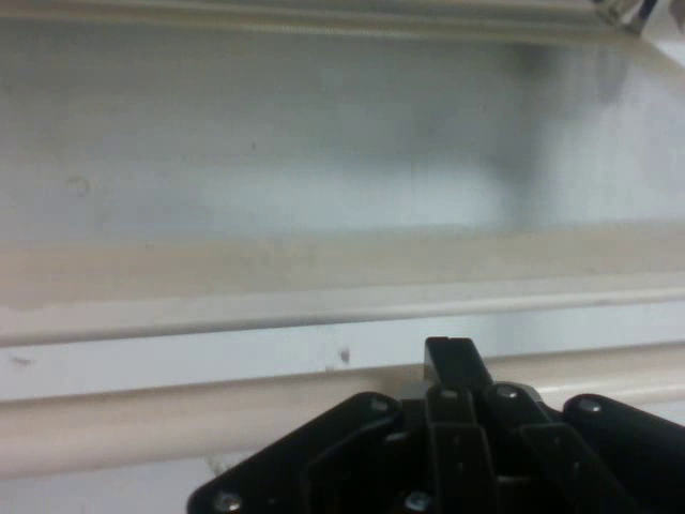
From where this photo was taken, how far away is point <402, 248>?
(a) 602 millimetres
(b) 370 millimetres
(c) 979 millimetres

(b)

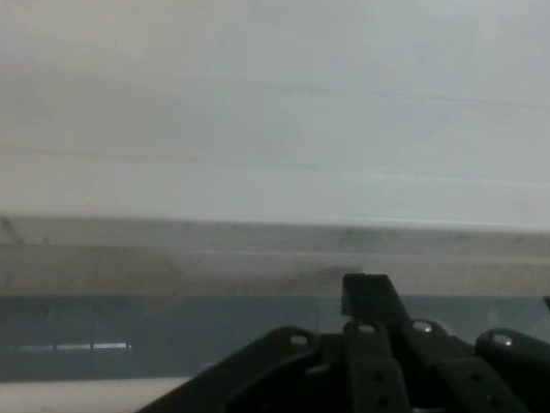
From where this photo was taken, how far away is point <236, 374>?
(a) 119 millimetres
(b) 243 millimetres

(a)

